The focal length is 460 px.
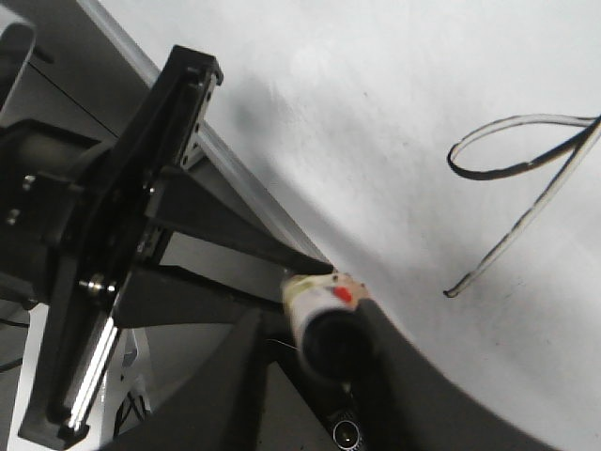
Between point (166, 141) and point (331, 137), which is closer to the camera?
point (166, 141)

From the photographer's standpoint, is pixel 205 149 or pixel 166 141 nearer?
pixel 166 141

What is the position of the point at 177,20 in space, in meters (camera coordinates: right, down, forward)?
(-0.091, -0.139, 0.330)

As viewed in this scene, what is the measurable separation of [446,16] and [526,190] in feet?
0.251

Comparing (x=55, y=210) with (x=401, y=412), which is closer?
(x=401, y=412)

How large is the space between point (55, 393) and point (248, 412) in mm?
111

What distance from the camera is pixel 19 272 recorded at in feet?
0.512

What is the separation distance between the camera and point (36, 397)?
0.542 ft

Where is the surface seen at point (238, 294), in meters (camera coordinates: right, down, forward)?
(-0.024, 0.029, 0.169)

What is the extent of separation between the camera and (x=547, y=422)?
20.7 cm

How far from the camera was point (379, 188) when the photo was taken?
236 millimetres

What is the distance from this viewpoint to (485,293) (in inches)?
8.28

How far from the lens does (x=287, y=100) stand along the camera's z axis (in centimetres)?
26.6

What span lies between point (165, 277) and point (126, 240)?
21mm

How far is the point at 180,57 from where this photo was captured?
189 mm

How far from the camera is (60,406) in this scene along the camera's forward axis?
17.0cm

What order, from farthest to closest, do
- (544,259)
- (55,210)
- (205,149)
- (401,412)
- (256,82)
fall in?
1. (205,149)
2. (256,82)
3. (544,259)
4. (55,210)
5. (401,412)

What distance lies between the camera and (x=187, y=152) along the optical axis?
0.646 ft

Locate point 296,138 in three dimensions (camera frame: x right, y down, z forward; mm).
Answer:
(-5, -45, 270)

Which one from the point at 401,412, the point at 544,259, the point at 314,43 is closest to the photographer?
the point at 401,412

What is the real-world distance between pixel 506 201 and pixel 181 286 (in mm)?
134

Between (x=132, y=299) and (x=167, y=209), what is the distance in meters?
0.034

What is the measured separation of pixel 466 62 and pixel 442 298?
111 mm
